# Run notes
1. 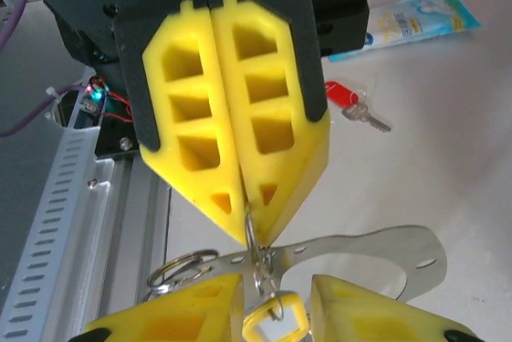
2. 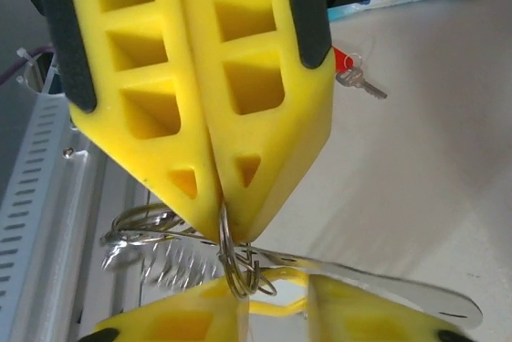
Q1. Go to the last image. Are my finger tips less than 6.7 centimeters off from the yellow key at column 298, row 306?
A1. no

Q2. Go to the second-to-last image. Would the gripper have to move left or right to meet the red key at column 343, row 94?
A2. right

